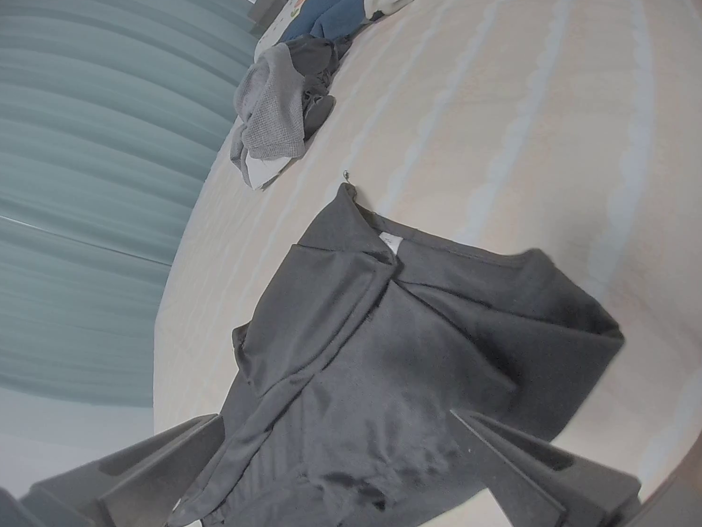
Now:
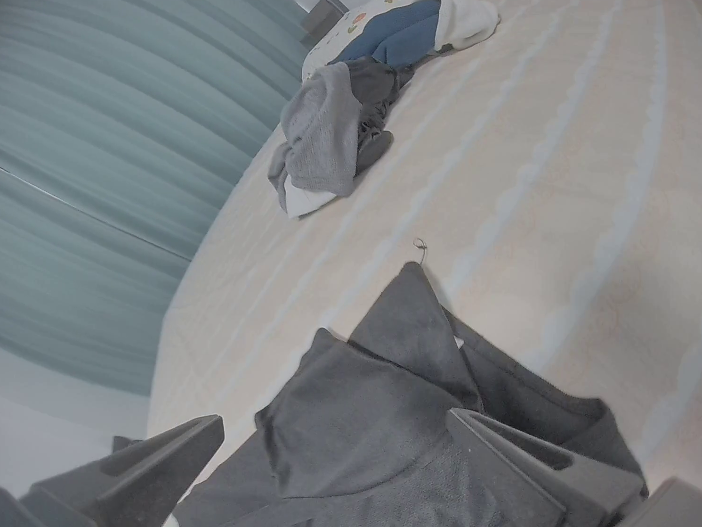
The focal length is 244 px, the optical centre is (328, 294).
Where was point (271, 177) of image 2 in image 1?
[234, 158]
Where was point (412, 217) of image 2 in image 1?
[353, 158]
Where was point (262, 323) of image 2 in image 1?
[241, 287]
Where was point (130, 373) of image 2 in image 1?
[131, 386]
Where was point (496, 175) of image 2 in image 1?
[418, 106]
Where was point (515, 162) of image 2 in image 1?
[432, 92]
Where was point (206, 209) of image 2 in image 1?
[179, 210]
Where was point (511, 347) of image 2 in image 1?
[442, 231]
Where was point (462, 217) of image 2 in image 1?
[392, 145]
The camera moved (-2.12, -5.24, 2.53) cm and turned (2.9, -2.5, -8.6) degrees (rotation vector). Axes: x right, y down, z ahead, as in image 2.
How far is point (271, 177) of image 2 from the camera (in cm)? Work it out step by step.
In image 1: (234, 158)
Lens distortion: too large to triangulate
Estimated depth ≈ 42.8 cm
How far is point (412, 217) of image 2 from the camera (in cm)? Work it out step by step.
In image 1: (353, 158)
Lens distortion: too large to triangulate
Estimated depth ≈ 21.5 cm
